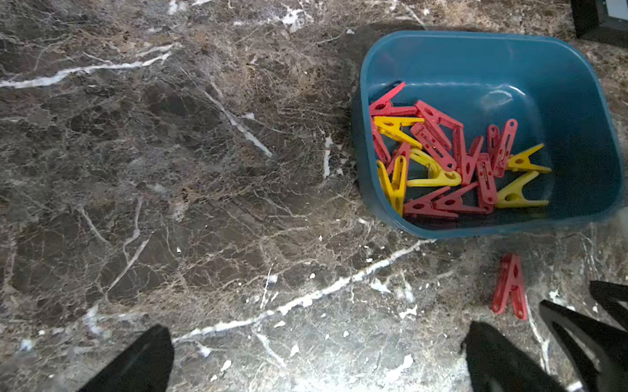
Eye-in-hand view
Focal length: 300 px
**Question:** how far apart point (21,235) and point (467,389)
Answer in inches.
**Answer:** About 15.3 inches.

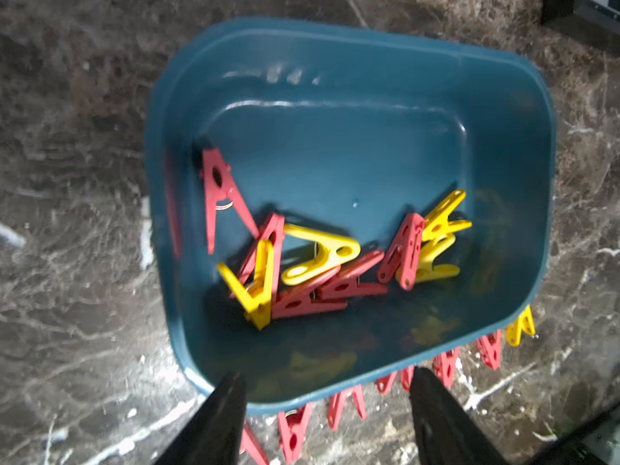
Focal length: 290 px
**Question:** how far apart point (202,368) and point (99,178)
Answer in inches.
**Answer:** About 4.3 inches.

